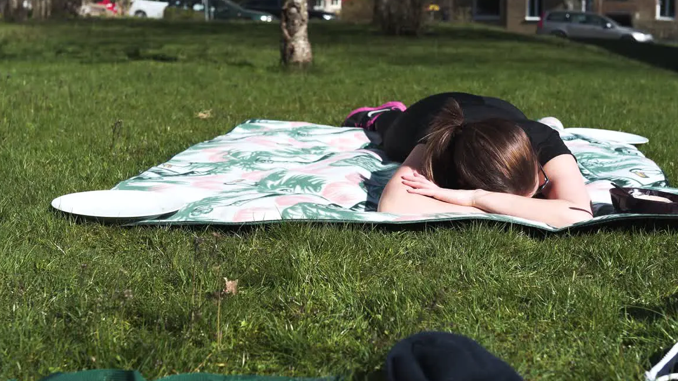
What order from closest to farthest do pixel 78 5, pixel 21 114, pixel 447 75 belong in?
1. pixel 21 114
2. pixel 447 75
3. pixel 78 5

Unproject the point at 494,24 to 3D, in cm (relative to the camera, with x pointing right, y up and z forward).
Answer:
(961, 1031, 4799)

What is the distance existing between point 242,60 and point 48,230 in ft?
32.6

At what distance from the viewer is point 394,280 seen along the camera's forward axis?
310 cm

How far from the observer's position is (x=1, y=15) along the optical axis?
76.9 ft

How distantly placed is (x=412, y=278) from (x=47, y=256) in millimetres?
1559

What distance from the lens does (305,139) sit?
6.10m

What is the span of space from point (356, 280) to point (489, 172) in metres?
1.19

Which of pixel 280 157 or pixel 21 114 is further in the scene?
pixel 21 114

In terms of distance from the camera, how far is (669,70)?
15.1 m

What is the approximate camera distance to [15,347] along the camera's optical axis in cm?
249

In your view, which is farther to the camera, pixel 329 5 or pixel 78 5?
pixel 329 5

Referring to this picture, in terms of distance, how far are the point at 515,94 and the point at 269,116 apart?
11.7 ft

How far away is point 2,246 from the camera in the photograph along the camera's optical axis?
3.41 m

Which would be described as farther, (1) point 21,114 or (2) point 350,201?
(1) point 21,114

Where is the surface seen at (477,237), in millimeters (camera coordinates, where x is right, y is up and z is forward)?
(636, -214, 3556)

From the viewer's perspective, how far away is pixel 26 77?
32.6ft

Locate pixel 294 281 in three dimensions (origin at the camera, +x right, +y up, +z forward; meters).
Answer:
(-0.18, -0.36, 3.07)

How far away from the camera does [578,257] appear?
3.46 meters

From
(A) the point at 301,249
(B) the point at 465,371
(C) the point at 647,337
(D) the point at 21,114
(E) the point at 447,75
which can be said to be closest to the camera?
(B) the point at 465,371

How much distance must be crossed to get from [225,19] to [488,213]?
3064 centimetres

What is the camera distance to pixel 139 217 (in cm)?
382

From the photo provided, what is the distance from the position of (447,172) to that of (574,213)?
0.71 m
